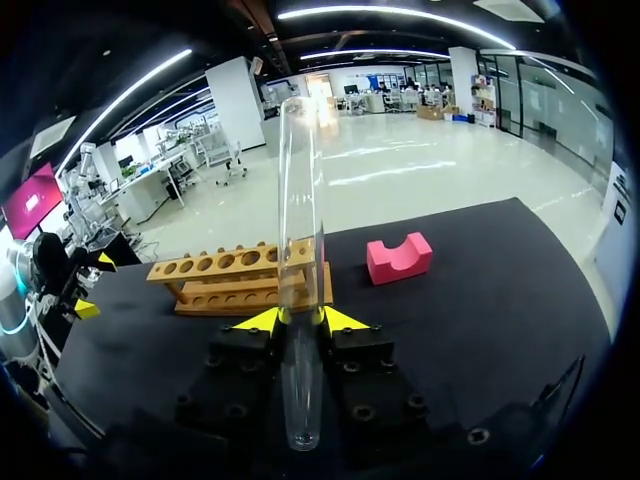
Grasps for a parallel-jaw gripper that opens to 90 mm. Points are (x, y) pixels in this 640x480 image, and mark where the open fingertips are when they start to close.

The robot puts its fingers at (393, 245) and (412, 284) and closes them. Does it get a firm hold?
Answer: Yes

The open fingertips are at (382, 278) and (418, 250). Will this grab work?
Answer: No

